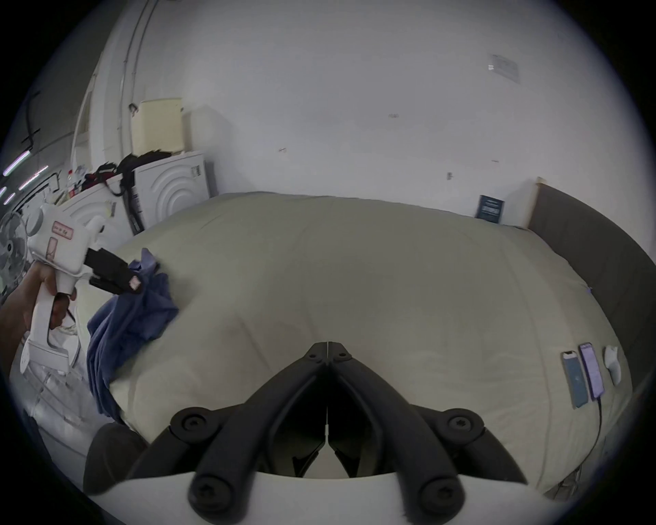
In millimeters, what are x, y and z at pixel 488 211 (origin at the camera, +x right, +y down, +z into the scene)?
(950, -305, 871)

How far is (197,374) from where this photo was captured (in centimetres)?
21.3

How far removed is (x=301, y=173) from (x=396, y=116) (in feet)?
2.13

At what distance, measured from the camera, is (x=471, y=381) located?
20.0 cm

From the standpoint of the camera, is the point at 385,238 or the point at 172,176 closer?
the point at 385,238

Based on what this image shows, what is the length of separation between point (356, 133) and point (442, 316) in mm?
999

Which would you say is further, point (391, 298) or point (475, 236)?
point (475, 236)

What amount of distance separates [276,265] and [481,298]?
478 mm

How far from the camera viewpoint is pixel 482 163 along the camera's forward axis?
0.76 m

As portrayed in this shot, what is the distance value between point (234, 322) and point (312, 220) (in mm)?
470

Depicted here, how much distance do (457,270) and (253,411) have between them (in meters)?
0.52

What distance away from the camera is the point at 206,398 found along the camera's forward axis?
186mm

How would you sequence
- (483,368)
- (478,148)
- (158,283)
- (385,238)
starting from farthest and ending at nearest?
(478,148)
(385,238)
(158,283)
(483,368)

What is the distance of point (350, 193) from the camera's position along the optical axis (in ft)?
3.58

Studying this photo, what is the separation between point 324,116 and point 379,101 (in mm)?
317

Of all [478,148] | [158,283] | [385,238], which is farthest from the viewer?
[478,148]

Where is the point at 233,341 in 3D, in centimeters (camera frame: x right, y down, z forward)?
(-15.2, 12.5, 27.0)

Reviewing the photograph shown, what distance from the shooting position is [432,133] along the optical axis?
777 mm

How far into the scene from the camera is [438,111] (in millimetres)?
699

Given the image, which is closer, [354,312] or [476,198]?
[354,312]

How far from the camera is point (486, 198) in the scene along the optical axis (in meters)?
0.84

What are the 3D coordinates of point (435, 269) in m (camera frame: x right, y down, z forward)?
(0.265, 0.016, 0.432)

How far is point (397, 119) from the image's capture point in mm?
796
